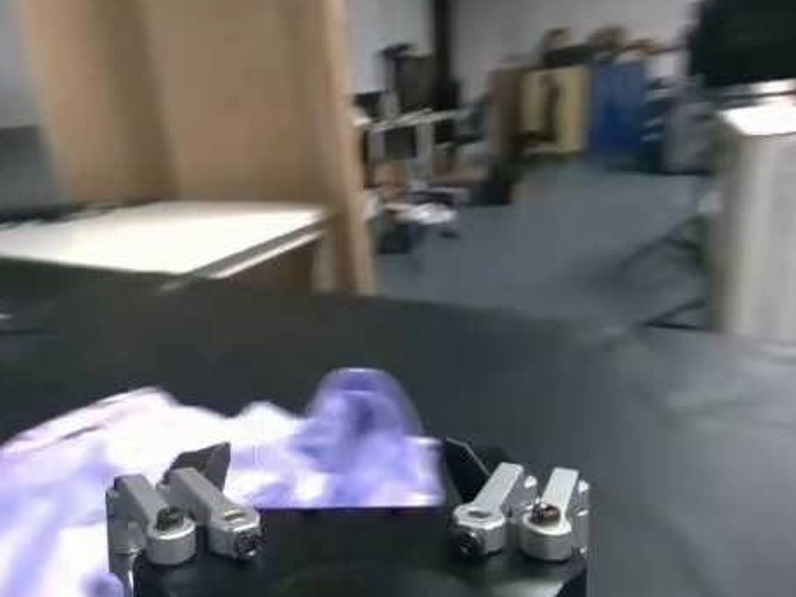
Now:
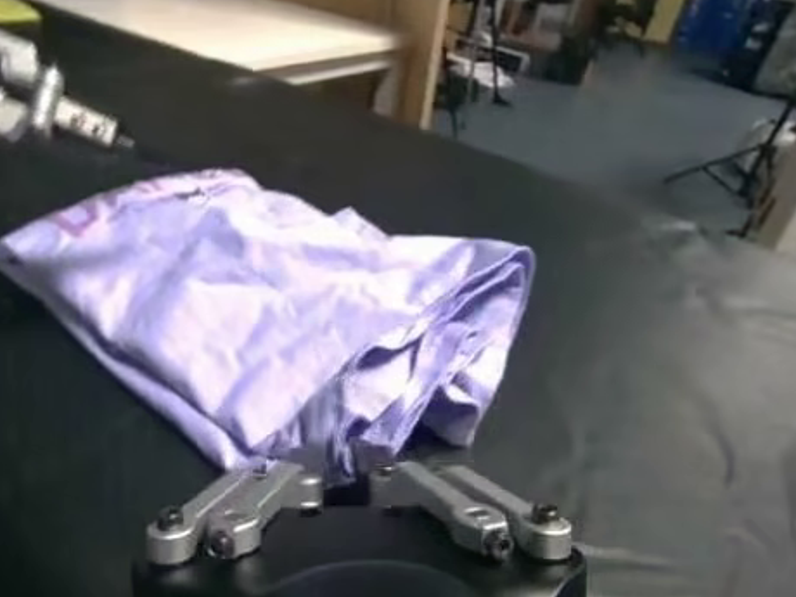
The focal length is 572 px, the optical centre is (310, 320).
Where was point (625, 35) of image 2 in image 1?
[542, 152]
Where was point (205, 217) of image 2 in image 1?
[91, 454]
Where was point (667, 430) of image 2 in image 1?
[636, 580]
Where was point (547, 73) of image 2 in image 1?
[485, 199]
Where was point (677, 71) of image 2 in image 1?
[598, 172]
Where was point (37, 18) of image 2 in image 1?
out of view
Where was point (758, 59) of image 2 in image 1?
[659, 149]
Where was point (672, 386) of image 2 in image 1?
[632, 521]
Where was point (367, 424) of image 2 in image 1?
out of view
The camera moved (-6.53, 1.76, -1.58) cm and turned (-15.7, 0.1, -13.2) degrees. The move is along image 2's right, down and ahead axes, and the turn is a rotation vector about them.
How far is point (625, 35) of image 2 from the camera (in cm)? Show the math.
In image 1: (542, 152)
Lens distortion: small
Without the rotation = (542, 152) rotated by (15.7, -0.1, 13.2) degrees = (623, 32)
Shift in y = 32 − 35 = -3 px, too small to triangulate
Depth ≈ 677.5 cm
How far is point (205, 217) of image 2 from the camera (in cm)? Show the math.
In image 1: (91, 454)
Lens distortion: small
Without the rotation = (91, 454) rotated by (15.7, -0.1, 13.2) degrees = (86, 244)
Shift in x = 86 − 205 = -119 px
Pixels from centre = 86 − 310 = -224 px
Depth = (focal length × move right − pixels from centre × move ahead) ÷ shift = (572 × (-6.53) − (-224) × (-1.58)) ÷ (-119) = (-3735.16 − 353.92) ÷ (-119) = -4089.08 ÷ (-119) = 34.4 cm
